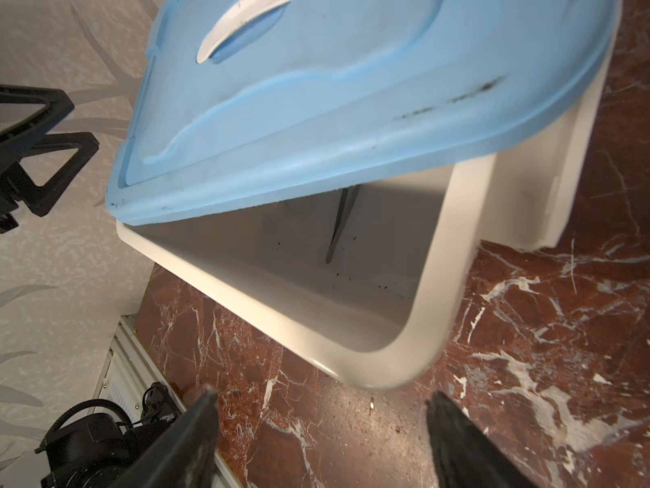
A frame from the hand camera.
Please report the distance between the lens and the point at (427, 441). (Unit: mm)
243 millimetres.
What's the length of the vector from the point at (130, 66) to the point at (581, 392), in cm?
75.2 centimetres.
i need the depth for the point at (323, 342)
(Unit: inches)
4.7 inches.
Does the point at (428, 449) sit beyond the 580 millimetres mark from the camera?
No.
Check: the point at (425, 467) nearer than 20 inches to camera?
Yes.
